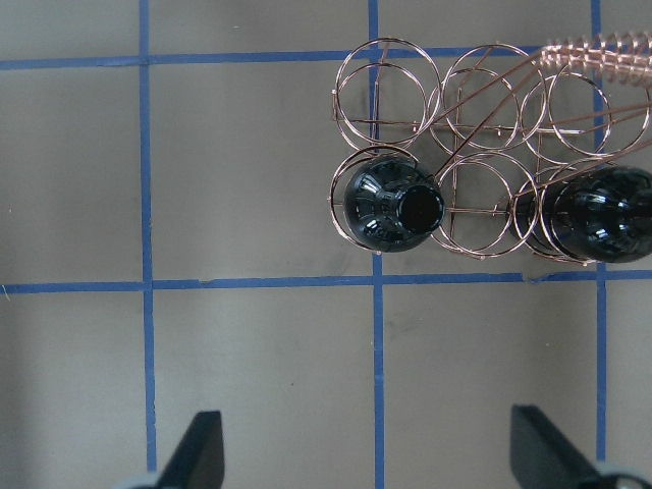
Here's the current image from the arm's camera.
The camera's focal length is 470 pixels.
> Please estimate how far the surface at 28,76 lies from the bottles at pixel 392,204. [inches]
17.9
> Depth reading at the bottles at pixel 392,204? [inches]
9.9
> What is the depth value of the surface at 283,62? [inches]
19.5
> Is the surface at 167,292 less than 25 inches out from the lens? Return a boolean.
True
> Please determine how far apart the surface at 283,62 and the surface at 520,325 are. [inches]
14.6
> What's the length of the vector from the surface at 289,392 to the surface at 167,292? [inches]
6.6
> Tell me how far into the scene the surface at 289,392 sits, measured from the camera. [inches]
19.8
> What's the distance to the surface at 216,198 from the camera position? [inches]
19.6
